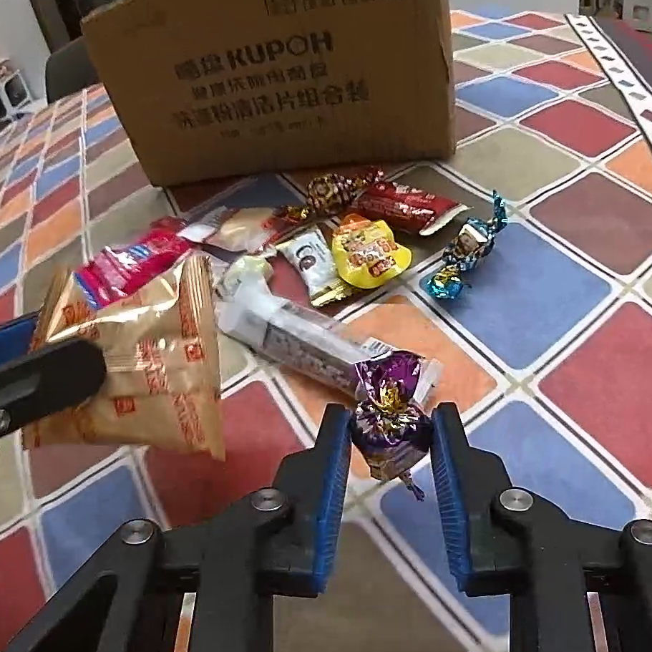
Given the cardboard box at (302, 51) and the yellow packet at (369, 258), the object that is smaller in reality is the yellow packet.
Vertical direction of the tan packet at (159, 396) from the cardboard box at (302, 51) in the frame: down
To reach the yellow packet at (369, 258), the tan packet at (159, 396) would have to move horizontally in the image, toward the right.
The vertical direction in the picture that takes the yellow packet at (369, 258) to the tan packet at (159, 396) is down.
To reach the cardboard box at (302, 51), the tan packet at (159, 396) would have to move horizontally in the image, toward the right.
the depth move for the cardboard box at (302, 51) to reach the tan packet at (159, 396), relative to the camera, is closer
the depth move for the yellow packet at (369, 258) to reach the tan packet at (159, 396), relative to the camera, is closer
